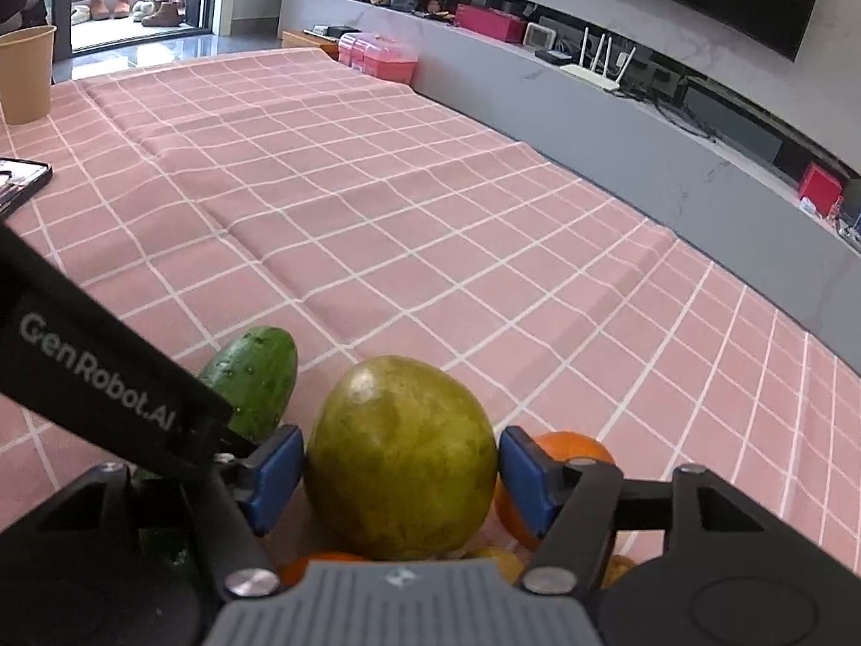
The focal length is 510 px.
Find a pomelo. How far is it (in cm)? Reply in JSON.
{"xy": [401, 459], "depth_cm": 12.2}
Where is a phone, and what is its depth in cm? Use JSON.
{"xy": [8, 185], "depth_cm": 26.8}
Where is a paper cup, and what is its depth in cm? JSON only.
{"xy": [25, 73], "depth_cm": 33.4}
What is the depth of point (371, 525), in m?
0.122
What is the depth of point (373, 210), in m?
0.332
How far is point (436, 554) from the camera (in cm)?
12.6
